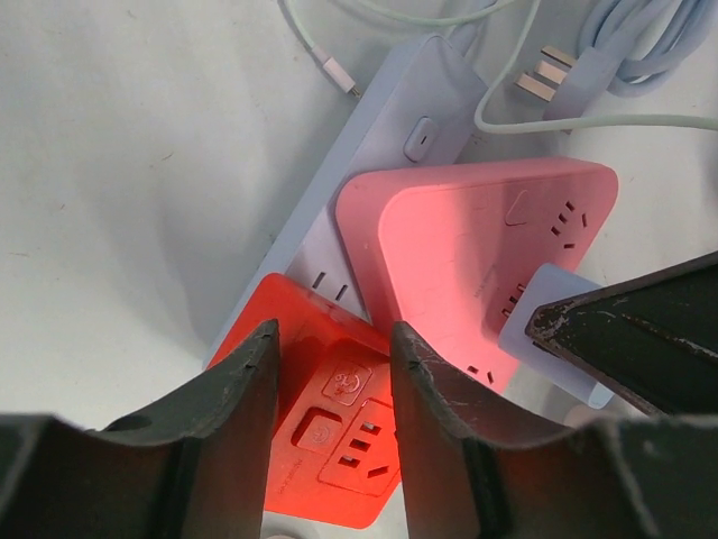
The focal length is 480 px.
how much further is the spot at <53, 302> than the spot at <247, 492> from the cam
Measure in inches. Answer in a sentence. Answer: Depth difference is 4.5 inches.
